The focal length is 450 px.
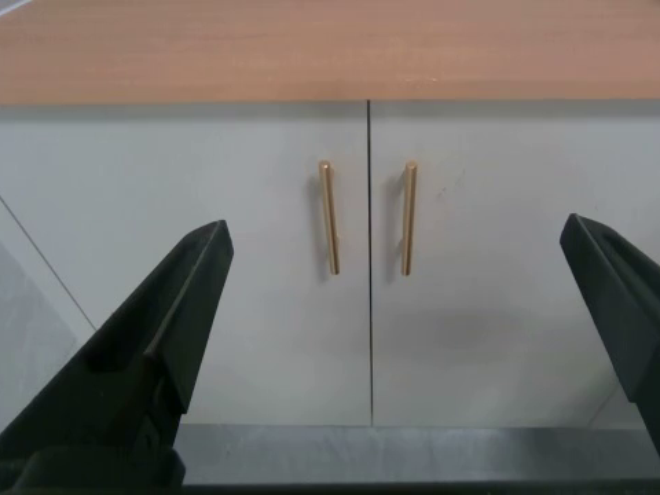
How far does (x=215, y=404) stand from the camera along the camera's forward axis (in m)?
0.780

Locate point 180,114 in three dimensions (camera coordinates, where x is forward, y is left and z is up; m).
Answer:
(0.384, 0.124, 0.112)

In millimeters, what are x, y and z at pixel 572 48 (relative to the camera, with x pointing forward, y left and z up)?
(356, -204, 167)

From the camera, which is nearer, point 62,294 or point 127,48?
point 127,48

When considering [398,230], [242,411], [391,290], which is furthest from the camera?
[242,411]

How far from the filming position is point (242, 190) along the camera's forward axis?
0.437m

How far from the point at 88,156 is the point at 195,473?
69.2 cm

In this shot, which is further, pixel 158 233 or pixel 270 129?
pixel 158 233

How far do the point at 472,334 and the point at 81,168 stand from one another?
495mm

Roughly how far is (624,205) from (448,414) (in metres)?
0.494

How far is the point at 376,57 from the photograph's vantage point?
36.6 cm

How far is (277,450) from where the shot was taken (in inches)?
35.47

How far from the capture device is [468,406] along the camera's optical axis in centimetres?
74.7

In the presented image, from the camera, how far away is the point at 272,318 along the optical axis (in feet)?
1.923

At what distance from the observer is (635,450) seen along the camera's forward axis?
83.5cm

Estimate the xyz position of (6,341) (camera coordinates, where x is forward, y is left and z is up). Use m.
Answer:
(0.556, 0.386, -0.113)

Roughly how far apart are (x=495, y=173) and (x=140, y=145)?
1.057 ft

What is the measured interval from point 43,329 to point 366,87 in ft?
1.757

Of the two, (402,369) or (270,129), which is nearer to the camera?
(270,129)

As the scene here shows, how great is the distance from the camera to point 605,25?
0.379 m

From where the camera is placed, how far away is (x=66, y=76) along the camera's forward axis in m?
0.377

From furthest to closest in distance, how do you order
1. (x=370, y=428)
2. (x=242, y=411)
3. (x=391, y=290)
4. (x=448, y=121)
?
(x=370, y=428) → (x=242, y=411) → (x=391, y=290) → (x=448, y=121)

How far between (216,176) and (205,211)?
48 mm
